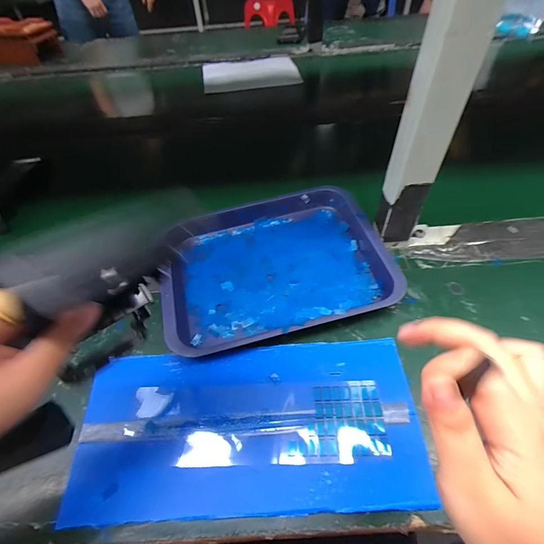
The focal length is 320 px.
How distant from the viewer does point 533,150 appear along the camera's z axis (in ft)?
6.502

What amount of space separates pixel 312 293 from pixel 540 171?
2.249m

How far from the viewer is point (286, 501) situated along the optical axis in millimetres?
279

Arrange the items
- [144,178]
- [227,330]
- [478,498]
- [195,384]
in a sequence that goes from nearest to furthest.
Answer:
[478,498]
[195,384]
[227,330]
[144,178]

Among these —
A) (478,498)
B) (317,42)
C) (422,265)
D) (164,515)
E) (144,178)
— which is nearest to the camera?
(478,498)

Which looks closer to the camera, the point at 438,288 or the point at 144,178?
the point at 438,288

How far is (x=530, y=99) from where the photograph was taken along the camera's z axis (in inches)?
74.23

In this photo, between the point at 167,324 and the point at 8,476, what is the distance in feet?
0.659

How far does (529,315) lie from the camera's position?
373 millimetres

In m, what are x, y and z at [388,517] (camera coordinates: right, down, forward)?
(0.098, 0.206, 0.268)

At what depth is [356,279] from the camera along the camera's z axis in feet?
1.354

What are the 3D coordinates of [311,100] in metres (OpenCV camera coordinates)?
(0.146, -0.638, 1.191)

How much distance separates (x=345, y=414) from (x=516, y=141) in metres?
2.427

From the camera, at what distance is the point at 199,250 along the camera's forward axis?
458 millimetres

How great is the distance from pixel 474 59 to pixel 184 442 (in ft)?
1.416

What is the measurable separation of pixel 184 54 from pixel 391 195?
971mm

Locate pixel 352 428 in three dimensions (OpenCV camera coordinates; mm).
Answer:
(77, 149, 306)

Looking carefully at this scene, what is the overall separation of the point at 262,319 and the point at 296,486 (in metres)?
0.173

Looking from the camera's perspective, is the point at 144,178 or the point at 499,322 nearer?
the point at 499,322

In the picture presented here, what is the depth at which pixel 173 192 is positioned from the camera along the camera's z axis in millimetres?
1476

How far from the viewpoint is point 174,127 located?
1270 millimetres

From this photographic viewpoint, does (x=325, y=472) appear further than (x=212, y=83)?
No

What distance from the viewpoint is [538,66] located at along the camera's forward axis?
1.797 metres
